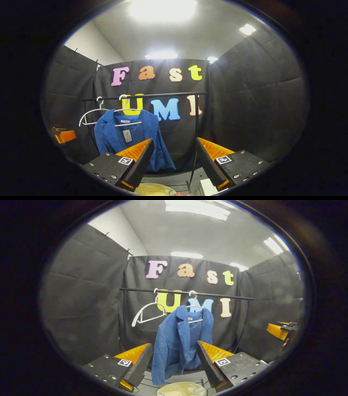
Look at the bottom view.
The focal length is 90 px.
Input: Determine whether the black rail near (187,293) or point (126,323) is closer to the camera.
Output: That would be the black rail near (187,293).
Input: Would you say point (119,316) is behind point (194,246), depth-wise, from the camera's view? Answer yes or no.
Output: no
Input: Compute the depth of the blue jacket near (179,341) in camera coordinates.
Output: The blue jacket near (179,341) sits about 15.2 inches away.
Input: Depth check: which is nearer the camera, point (210,255) or point (139,285)?
Output: That would be point (139,285).
Input: Camera-to-point (180,245) range?
Output: Somewhere near 87.4 inches.
Input: How much is the distance from the blue jacket near (179,341) to the black rail near (187,293)?
Output: Best guess: 12.3 inches.
